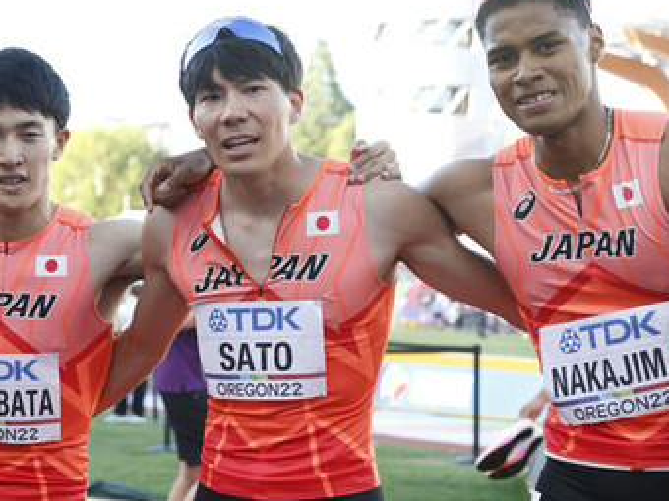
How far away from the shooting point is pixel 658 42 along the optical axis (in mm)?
43090

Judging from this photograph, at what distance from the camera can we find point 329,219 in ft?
12.0

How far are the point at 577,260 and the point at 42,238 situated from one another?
147 centimetres

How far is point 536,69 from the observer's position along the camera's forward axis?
10.9 feet

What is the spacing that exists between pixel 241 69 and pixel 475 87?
154ft

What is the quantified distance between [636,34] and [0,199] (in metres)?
40.4

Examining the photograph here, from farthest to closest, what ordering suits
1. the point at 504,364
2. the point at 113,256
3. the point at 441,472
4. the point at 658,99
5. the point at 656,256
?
1. the point at 658,99
2. the point at 504,364
3. the point at 441,472
4. the point at 113,256
5. the point at 656,256

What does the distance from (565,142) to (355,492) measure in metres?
1.00

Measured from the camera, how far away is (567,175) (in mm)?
3409

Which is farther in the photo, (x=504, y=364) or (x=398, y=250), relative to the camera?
(x=504, y=364)

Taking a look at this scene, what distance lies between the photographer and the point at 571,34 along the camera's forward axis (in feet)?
11.0

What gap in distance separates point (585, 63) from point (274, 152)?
31.4 inches

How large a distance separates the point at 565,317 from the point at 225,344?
2.75 ft

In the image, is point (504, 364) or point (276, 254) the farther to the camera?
point (504, 364)

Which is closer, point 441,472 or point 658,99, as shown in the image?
point 441,472

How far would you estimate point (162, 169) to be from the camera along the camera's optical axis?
12.8 feet

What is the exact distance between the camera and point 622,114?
11.3 ft

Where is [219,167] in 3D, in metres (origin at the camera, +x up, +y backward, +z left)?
(0.23, -3.84, 0.31)

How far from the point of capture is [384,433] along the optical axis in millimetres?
17957

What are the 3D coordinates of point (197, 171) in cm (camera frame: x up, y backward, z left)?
(21, -381, 37)

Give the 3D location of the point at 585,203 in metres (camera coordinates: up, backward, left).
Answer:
(0.11, -3.33, -0.58)

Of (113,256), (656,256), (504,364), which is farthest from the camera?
(504,364)

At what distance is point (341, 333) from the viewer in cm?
356
